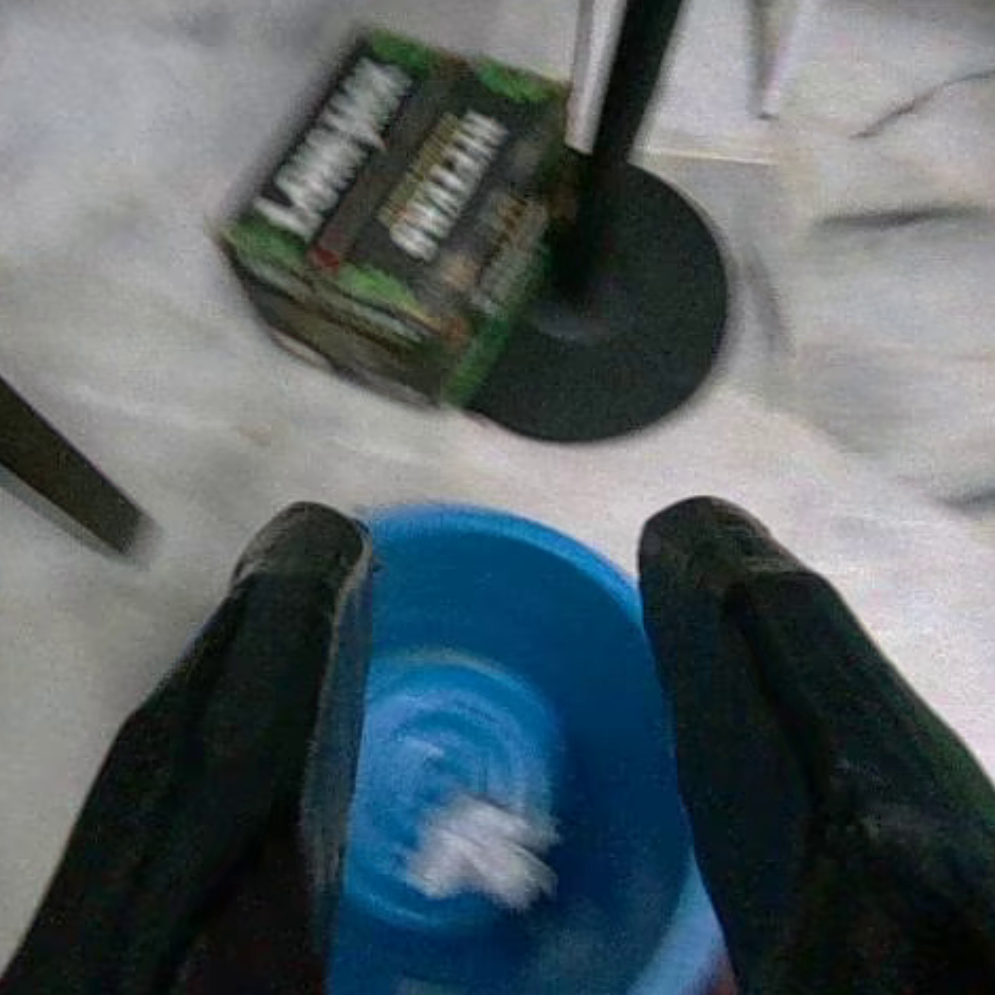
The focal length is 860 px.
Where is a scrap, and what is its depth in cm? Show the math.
Position in the image: (475, 843)
Edge pixels: (419, 843), (544, 862)
Apparent size = √((544 - 419)² + (862 - 843)²) = 126 px
Actual size ≈ 9.0 cm
Depth = focal length · actual size / apparent size = 860 · 9.0 / 126 = 61.4 cm
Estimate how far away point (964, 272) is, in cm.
79.8
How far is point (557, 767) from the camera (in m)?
0.623
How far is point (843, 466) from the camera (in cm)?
72.1
